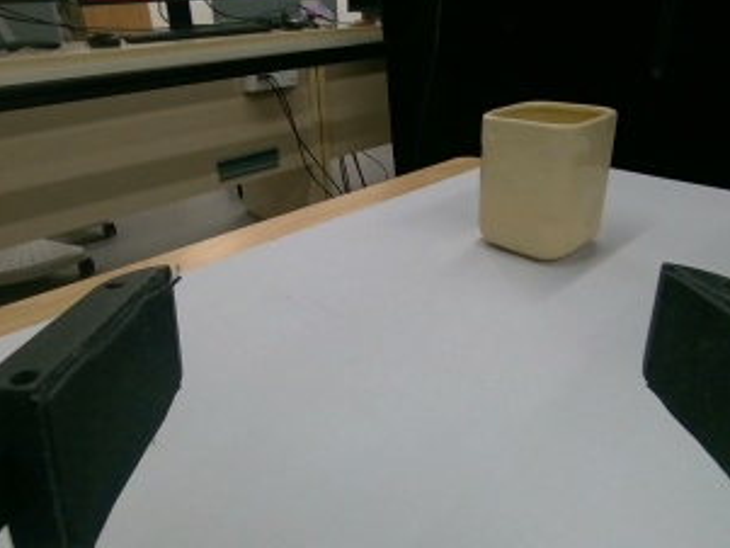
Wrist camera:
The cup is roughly 97 mm across.
